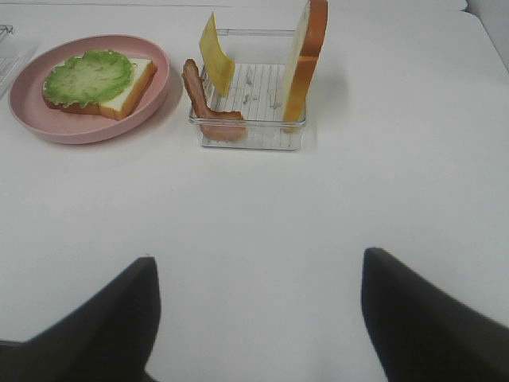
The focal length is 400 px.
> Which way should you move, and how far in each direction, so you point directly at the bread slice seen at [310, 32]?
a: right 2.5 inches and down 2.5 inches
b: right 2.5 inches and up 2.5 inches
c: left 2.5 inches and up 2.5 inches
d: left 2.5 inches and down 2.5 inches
b
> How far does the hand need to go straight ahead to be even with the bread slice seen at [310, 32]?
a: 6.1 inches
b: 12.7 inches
b
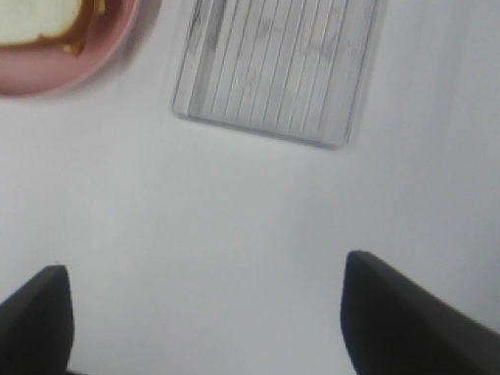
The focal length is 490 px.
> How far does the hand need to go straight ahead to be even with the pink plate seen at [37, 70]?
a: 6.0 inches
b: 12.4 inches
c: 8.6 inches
b
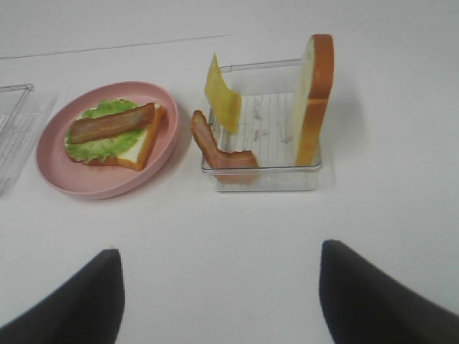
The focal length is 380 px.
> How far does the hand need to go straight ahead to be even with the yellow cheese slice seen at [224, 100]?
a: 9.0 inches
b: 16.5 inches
b
